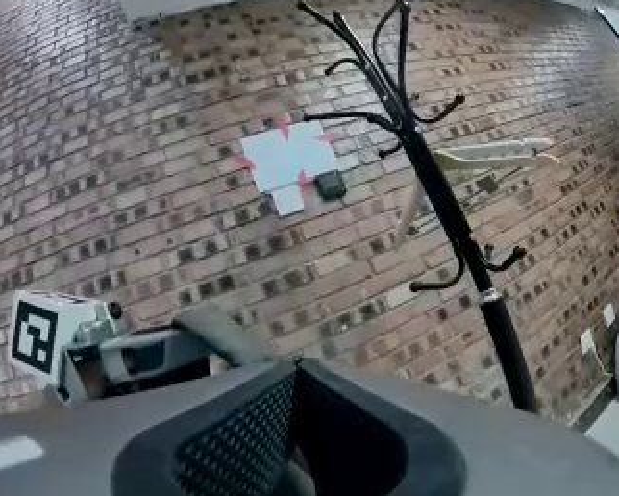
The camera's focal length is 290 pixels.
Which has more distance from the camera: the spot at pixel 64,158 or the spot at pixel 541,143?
spot at pixel 64,158
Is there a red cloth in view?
no
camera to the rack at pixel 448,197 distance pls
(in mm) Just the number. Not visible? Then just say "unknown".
536
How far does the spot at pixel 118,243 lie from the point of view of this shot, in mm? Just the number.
841
